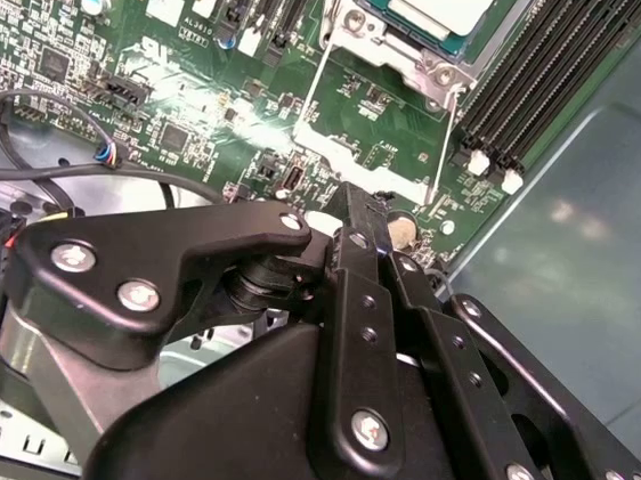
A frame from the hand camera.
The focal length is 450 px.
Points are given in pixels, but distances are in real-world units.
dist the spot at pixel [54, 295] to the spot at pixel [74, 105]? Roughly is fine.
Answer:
Approx. 18cm.
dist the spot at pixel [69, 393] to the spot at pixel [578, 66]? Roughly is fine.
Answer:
Approx. 23cm.
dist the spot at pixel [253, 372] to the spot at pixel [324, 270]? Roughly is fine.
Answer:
Approx. 5cm.
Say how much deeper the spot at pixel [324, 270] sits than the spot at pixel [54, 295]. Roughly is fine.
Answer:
Approx. 5cm.
